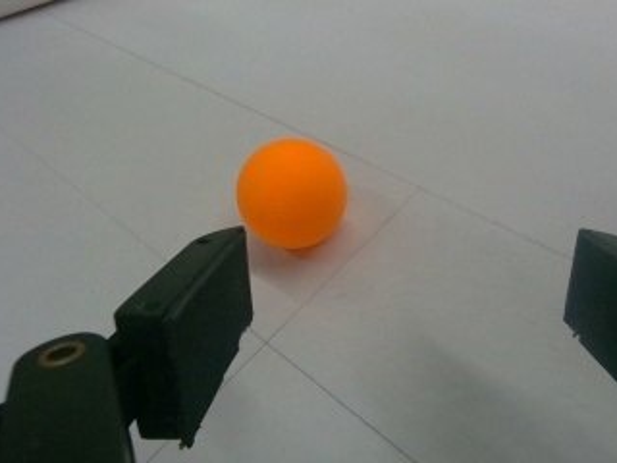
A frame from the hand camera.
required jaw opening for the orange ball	4 cm.
